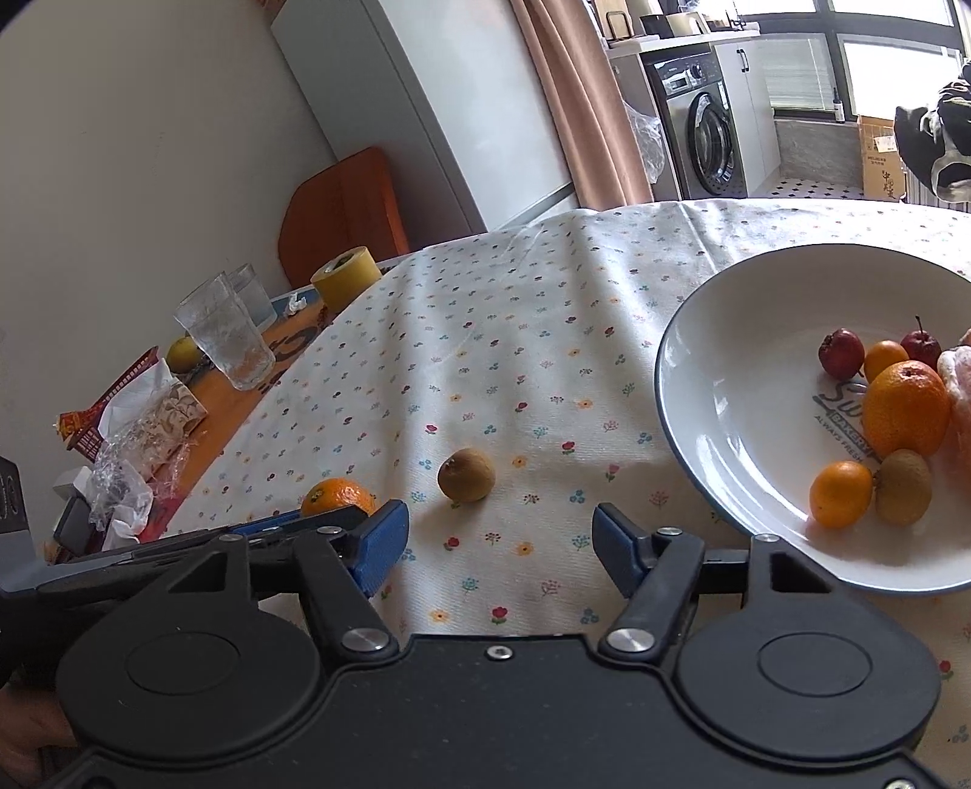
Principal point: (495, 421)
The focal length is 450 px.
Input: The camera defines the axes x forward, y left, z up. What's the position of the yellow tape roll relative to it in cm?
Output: 49.3, 17.0, 14.9
